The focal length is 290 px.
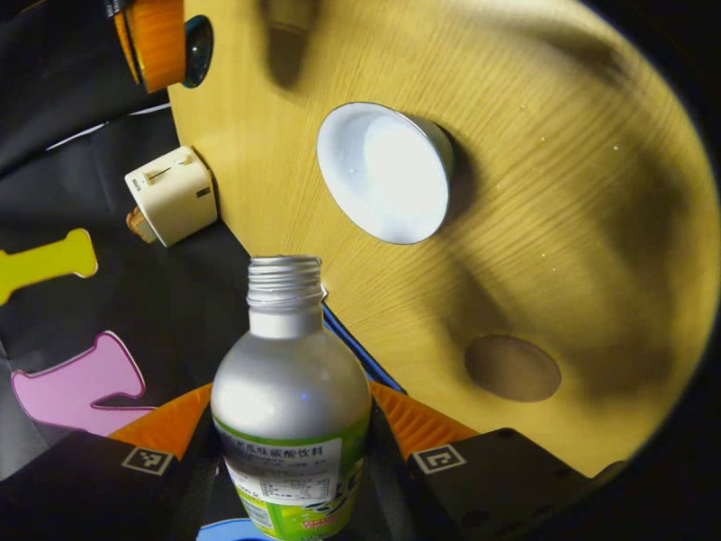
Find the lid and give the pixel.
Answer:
[198, 50]

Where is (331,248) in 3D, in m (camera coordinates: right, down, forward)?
(-0.030, -0.026, 0.303)

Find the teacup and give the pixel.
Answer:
(384, 172)

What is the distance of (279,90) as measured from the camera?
0.628ft

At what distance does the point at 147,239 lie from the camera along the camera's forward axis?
503 millimetres

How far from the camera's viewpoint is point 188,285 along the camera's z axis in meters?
0.502

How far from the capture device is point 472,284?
19.0cm

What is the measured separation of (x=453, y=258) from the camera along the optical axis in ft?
0.620

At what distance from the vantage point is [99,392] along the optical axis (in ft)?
0.945

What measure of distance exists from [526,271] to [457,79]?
4.68 inches

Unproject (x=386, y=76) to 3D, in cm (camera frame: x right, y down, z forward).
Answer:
(2.3, -12.0, 12.6)

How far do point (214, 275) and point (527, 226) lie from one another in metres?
0.568

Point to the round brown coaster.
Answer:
[512, 367]

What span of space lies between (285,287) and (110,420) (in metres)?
0.491

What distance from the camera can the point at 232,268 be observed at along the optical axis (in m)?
0.569

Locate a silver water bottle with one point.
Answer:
(291, 379)

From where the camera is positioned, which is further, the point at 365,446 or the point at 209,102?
the point at 209,102

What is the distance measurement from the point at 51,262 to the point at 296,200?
0.587 meters

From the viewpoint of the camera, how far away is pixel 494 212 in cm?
14.3

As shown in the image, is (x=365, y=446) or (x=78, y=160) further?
(x=78, y=160)

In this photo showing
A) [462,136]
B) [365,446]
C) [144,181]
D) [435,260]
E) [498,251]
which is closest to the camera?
[365,446]
